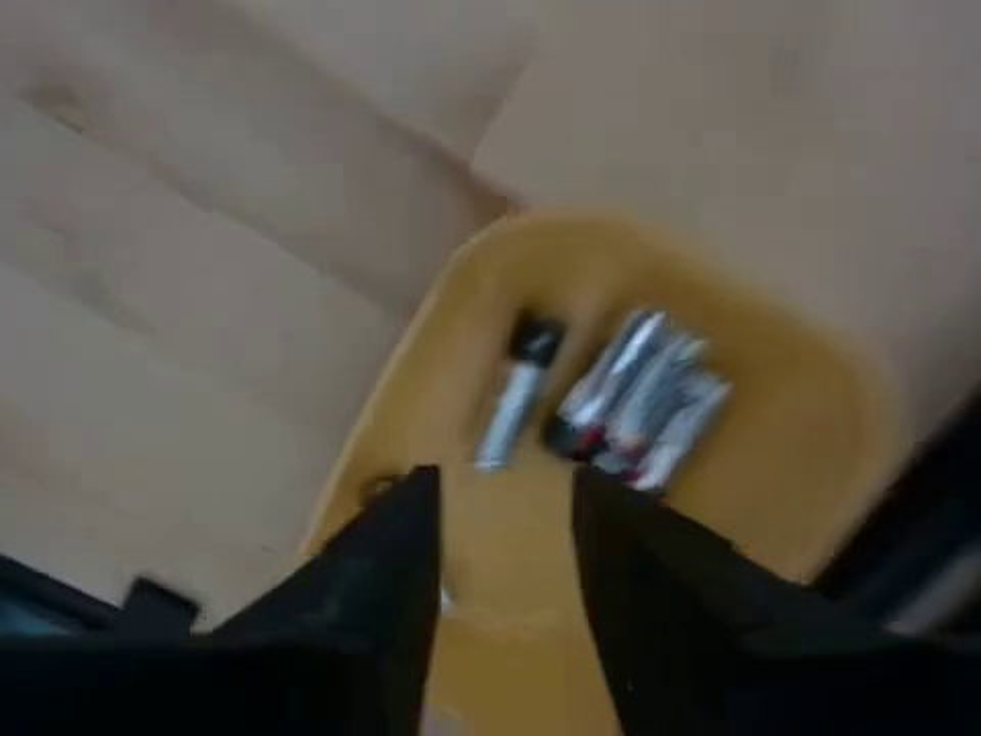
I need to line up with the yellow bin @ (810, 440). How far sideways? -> Right 7.8 cm
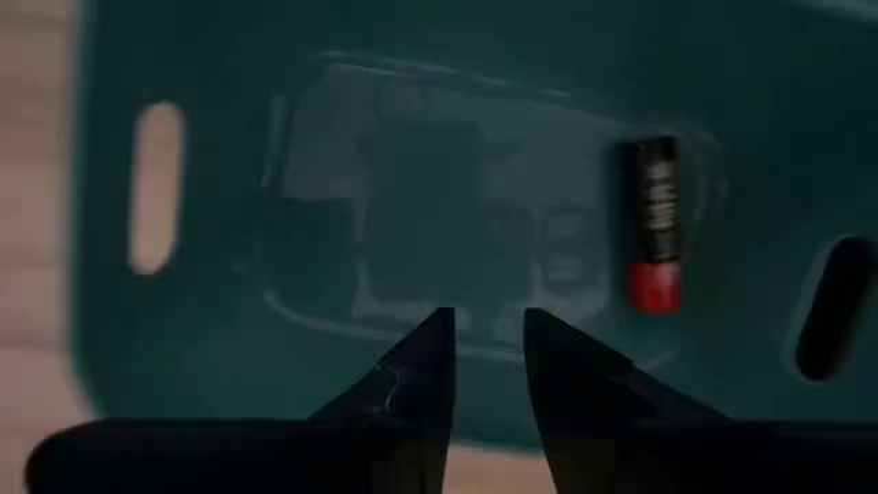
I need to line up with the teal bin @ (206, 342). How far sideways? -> Left 8.7 cm
